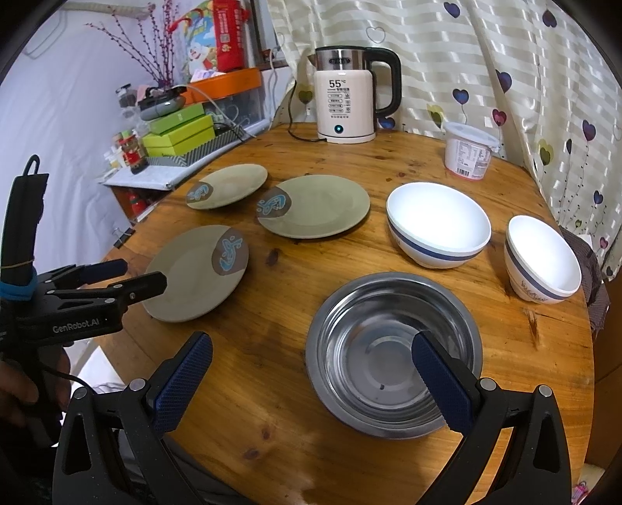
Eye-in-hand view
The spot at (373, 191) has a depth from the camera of thirty-four centimetres.
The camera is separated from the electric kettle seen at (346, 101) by forty-two centimetres.
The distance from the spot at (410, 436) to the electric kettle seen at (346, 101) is fifty-five centimetres.
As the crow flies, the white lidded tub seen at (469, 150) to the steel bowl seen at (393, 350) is thirty-seven centimetres.
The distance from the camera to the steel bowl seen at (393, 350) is eighteen centimetres.
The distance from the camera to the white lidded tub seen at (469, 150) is thirty-two centimetres.
